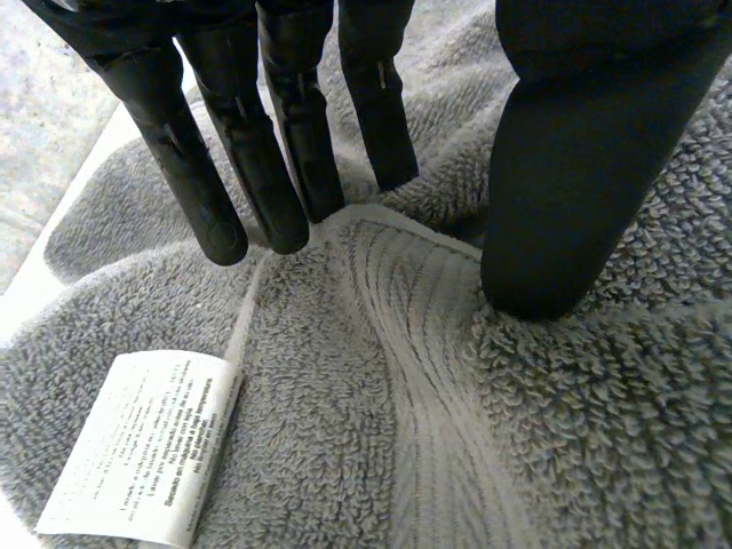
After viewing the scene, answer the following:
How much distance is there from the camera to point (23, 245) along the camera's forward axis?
1.681 ft

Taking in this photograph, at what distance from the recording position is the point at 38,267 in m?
0.486

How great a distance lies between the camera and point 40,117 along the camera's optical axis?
1.719ft

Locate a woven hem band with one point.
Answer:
(400, 310)

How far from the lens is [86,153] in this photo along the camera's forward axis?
56.1 centimetres

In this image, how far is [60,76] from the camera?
53.9 centimetres

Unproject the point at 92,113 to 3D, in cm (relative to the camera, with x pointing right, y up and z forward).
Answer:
(-35.0, 20.9, 56.6)

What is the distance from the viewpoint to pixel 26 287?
0.475 m

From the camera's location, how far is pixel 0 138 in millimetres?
496

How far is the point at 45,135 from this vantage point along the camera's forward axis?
527 millimetres

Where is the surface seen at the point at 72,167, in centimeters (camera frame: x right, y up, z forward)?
(-36.4, 13.7, 55.0)

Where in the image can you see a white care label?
(143, 439)
